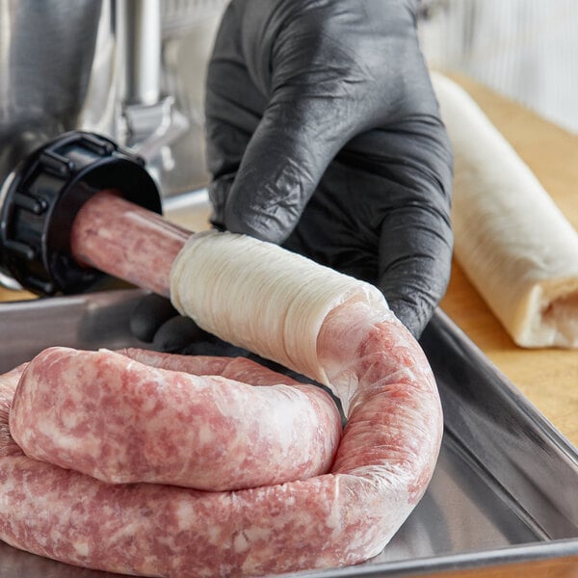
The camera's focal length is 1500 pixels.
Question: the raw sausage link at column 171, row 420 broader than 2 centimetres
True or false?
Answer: True

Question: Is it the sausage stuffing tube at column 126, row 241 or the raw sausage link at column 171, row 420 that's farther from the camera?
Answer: The sausage stuffing tube is more distant.

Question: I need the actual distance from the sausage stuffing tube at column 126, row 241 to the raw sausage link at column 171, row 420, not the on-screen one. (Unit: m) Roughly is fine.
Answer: Somewhere around 0.20 metres.

